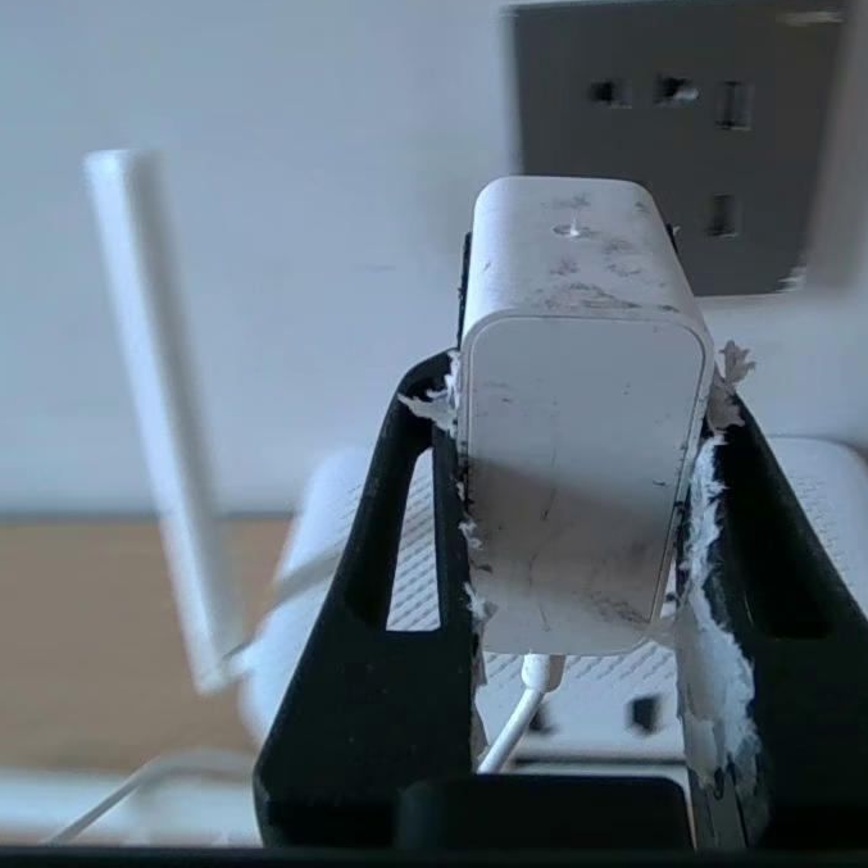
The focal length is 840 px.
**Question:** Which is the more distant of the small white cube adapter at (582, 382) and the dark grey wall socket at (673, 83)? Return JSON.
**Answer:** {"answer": "dark grey wall socket"}

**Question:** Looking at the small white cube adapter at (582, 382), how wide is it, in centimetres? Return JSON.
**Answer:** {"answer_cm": 2.9}

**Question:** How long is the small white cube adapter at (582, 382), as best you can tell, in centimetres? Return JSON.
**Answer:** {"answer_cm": 6.9}

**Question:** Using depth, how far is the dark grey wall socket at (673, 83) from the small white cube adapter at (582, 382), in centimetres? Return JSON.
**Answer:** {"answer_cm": 15.8}

